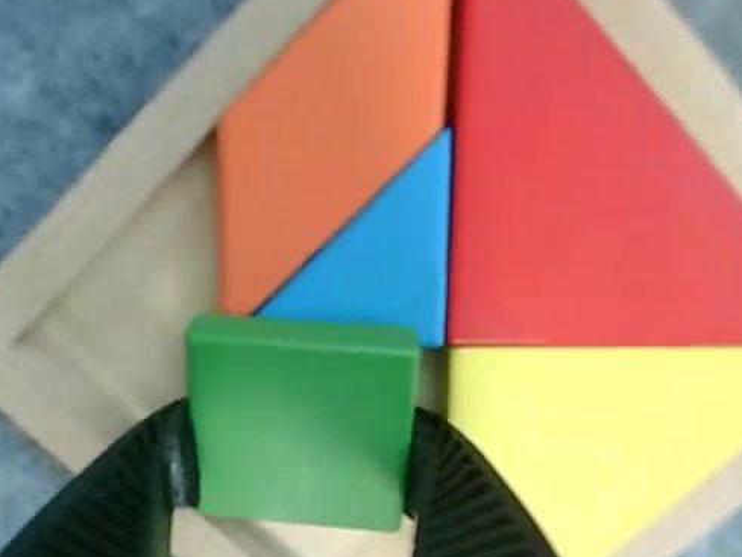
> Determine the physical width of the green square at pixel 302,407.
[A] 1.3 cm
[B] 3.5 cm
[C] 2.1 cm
[B] 3.5 cm
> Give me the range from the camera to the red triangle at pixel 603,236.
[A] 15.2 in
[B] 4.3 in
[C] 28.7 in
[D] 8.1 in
[B] 4.3 in
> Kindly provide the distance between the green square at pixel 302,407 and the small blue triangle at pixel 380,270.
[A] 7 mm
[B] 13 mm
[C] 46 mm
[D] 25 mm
[D] 25 mm
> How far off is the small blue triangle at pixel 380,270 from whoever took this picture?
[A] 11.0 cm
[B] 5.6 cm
[A] 11.0 cm
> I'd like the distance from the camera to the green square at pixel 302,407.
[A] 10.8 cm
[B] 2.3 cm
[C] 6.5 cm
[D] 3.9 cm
[A] 10.8 cm
